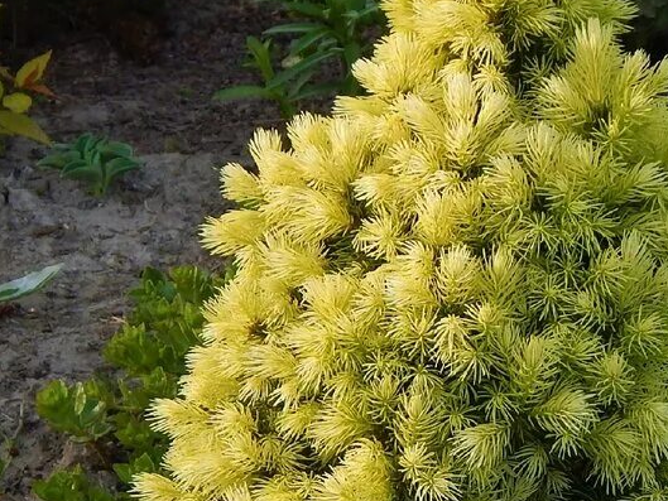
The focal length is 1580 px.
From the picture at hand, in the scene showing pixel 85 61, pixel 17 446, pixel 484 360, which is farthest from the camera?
pixel 85 61

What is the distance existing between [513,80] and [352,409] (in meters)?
0.55

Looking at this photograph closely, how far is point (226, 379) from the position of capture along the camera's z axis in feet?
8.07

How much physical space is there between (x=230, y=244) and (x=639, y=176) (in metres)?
0.67

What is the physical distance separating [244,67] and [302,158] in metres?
3.36

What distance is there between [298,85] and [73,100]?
2.96 ft

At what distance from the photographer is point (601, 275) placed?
223cm

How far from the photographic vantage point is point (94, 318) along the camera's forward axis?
13.4 ft

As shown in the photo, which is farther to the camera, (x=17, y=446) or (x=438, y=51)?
(x=17, y=446)

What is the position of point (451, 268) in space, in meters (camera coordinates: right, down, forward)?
(0.17, 0.03, 2.22)

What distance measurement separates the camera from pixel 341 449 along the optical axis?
7.58ft

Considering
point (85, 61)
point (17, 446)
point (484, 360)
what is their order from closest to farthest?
point (484, 360) < point (17, 446) < point (85, 61)

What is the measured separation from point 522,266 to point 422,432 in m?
0.28

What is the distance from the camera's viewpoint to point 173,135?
5298mm

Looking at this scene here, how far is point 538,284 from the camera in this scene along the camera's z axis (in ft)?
7.36

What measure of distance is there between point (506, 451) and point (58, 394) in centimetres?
116

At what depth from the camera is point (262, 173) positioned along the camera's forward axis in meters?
2.49

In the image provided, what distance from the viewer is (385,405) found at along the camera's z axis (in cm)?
227

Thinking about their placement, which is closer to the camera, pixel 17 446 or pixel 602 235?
pixel 602 235

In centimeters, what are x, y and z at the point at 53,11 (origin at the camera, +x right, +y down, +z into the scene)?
(-105, -90, 602)

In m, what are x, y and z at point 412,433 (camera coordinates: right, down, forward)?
(0.11, 0.26, 2.24)

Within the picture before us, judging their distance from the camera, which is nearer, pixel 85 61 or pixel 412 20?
pixel 412 20

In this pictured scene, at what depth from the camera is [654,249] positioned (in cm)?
227
